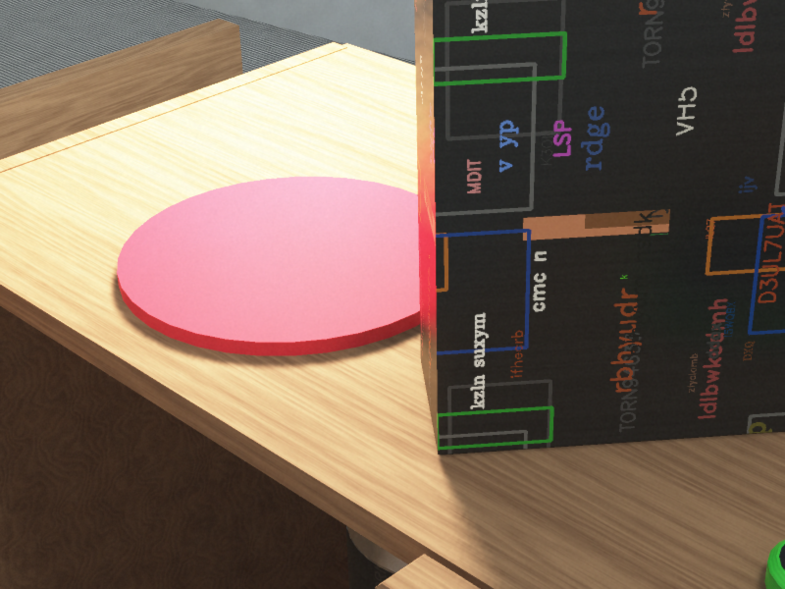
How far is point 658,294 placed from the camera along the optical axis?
12.07 inches

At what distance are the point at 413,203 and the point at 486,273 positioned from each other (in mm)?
126

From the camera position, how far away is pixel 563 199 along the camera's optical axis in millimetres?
294

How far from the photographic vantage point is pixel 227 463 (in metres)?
0.582

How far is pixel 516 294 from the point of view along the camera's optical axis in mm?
304

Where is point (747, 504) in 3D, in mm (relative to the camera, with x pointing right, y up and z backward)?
(74, -44, -306)

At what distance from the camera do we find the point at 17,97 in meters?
0.825

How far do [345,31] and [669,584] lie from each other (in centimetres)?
373.8

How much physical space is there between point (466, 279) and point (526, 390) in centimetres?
3.1

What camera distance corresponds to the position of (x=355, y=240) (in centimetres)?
40.5

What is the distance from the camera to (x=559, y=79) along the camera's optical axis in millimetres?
281

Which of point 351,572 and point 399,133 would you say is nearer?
point 399,133

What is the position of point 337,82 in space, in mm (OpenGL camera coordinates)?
(-20, 75, -520)

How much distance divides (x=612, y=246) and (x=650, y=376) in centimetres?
3.4

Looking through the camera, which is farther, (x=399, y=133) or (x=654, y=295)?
(x=399, y=133)

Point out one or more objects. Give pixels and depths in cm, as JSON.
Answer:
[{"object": "coaster", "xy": [278, 266], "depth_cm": 39.3}]

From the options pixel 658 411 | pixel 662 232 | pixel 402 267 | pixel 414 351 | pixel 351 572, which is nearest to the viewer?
pixel 662 232

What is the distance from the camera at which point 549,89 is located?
28.2cm
